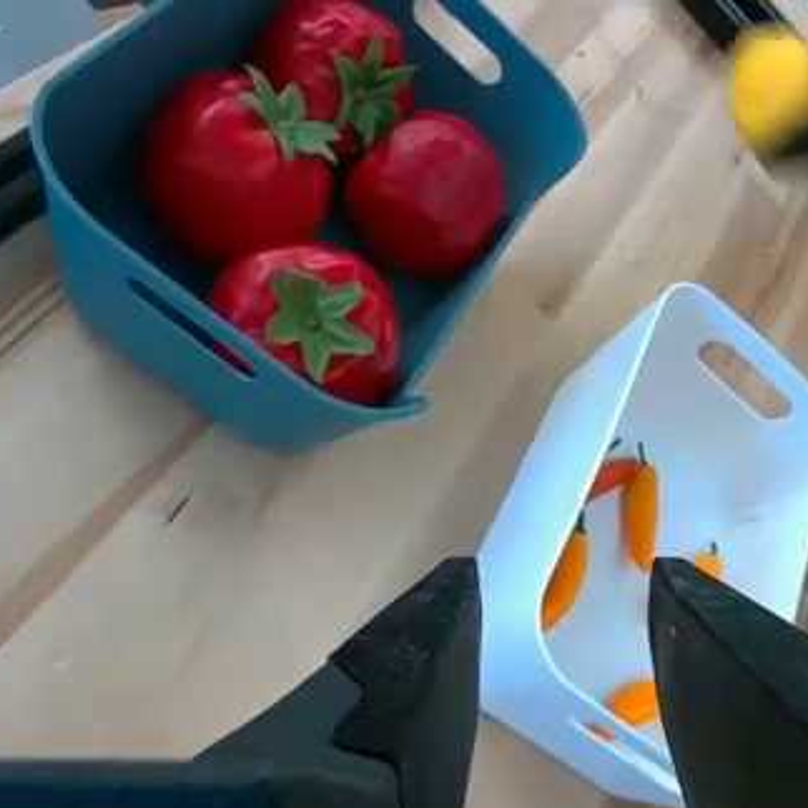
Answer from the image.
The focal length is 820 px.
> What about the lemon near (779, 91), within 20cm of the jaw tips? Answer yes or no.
no
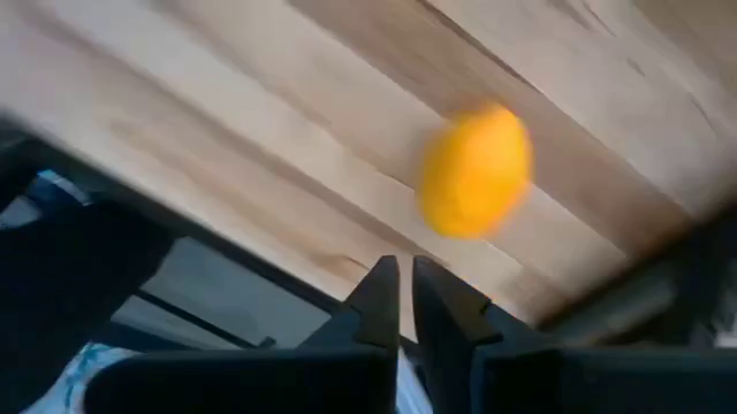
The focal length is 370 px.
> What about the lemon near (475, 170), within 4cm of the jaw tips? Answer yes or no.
no
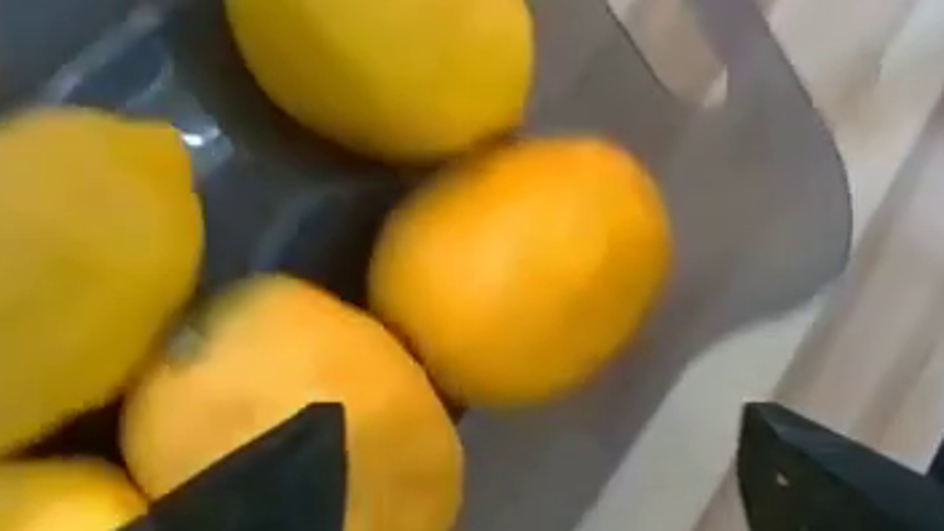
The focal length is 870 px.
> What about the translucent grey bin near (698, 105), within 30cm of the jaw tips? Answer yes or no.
yes
